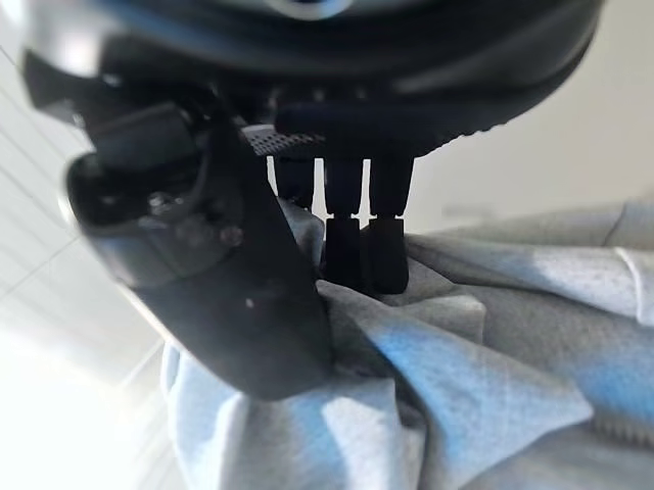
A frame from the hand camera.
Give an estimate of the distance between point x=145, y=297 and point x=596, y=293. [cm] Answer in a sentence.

That's roughly 11.4 cm.

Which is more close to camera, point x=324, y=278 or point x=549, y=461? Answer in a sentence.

Point x=549, y=461 is closer.

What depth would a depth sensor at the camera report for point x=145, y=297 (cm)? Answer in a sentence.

Point x=145, y=297 sits about 5.9 cm away.

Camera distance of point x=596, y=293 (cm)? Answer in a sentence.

Its depth is about 8.7 cm.

